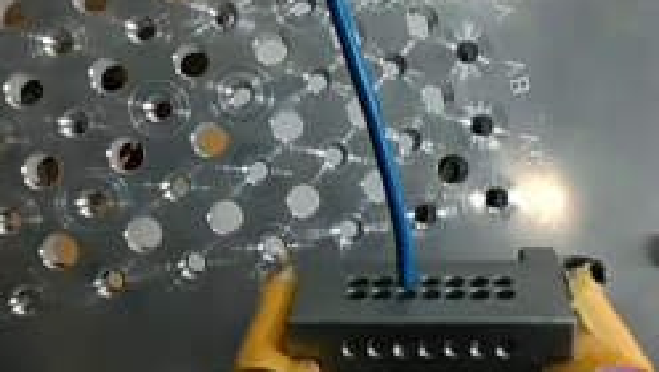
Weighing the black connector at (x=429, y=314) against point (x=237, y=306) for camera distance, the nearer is the black connector at (x=429, y=314).
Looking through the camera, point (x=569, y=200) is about 210 millimetres away.
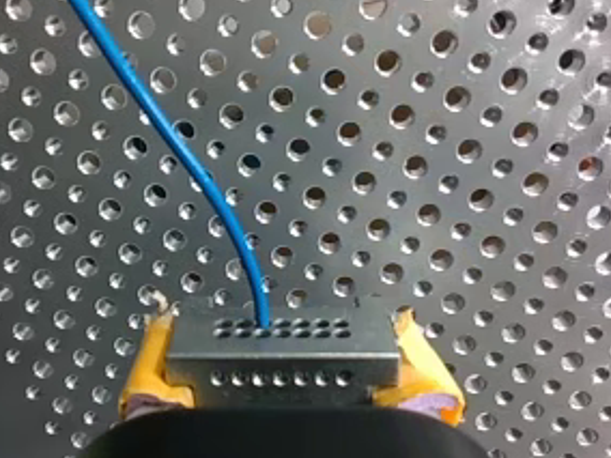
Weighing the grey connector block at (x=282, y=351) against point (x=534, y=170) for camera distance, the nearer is the grey connector block at (x=282, y=351).
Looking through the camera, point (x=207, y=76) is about 239 millimetres away.
